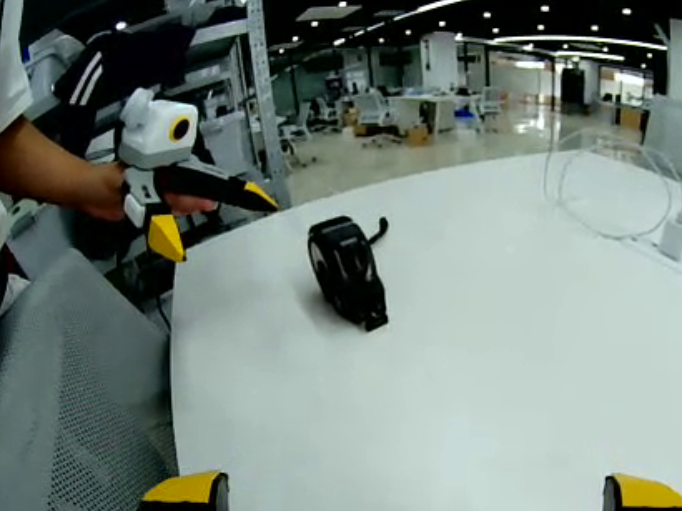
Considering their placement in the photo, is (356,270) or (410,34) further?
(410,34)

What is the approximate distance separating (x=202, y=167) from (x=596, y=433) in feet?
1.427

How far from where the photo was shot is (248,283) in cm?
42.7

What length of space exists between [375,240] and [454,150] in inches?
135.63

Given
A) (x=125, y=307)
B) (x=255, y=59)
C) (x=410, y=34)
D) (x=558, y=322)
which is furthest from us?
(x=410, y=34)

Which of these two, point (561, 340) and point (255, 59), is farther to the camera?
point (255, 59)

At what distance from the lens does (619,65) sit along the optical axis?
378.1 centimetres

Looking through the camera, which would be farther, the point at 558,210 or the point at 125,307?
the point at 558,210

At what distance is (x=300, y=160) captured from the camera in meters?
4.148

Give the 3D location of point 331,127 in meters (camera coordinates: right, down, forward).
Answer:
(-0.212, -2.015, 5.325)

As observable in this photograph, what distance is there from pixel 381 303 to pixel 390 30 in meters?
6.223

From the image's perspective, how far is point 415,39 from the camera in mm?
5164

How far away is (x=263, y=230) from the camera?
0.573m

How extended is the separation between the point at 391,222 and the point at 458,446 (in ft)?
1.186

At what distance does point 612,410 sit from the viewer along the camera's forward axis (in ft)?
0.571

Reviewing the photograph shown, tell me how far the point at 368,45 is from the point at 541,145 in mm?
3486

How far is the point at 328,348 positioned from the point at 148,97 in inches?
12.11

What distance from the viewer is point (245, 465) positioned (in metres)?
0.206

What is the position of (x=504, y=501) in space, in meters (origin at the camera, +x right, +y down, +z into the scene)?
(0.087, 0.139, 0.147)

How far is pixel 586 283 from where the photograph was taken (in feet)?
1.000

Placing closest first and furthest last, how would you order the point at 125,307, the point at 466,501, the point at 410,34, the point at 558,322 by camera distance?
the point at 466,501
the point at 558,322
the point at 125,307
the point at 410,34

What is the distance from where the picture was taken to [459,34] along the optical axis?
4.908m

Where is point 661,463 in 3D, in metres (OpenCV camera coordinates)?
(0.198, 0.129, 0.124)
